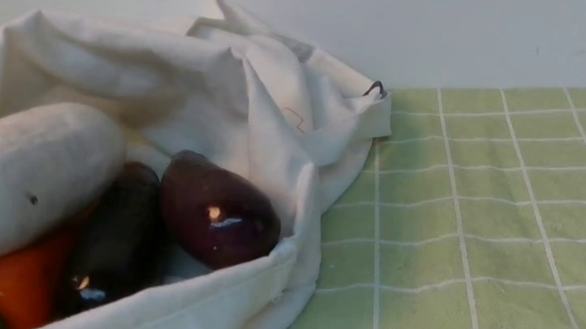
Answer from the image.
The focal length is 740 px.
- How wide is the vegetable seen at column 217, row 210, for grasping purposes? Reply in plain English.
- Width-wise, the vegetable seen at column 217, row 210 comes in at 58 mm.
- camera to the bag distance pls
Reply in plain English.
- The image puts the bag at a depth of 406 mm.
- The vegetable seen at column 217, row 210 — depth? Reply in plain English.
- The distance from the camera to the vegetable seen at column 217, row 210 comes out to 323 mm.
